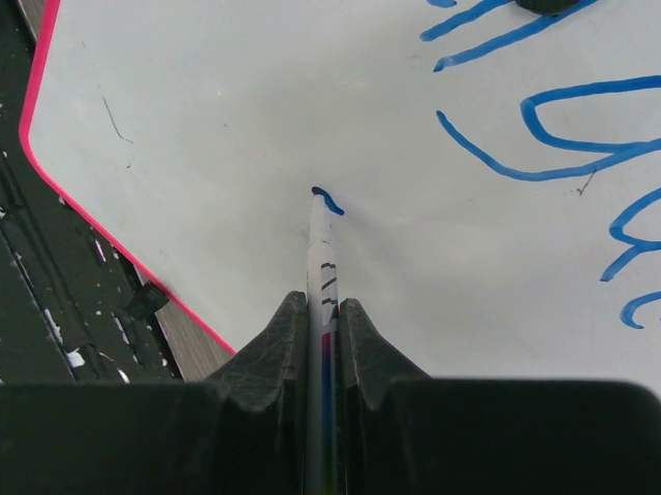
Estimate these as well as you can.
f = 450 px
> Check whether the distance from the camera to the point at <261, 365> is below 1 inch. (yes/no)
no
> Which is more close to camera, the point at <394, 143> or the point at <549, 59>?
point at <549, 59>
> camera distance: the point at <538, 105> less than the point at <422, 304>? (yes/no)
yes
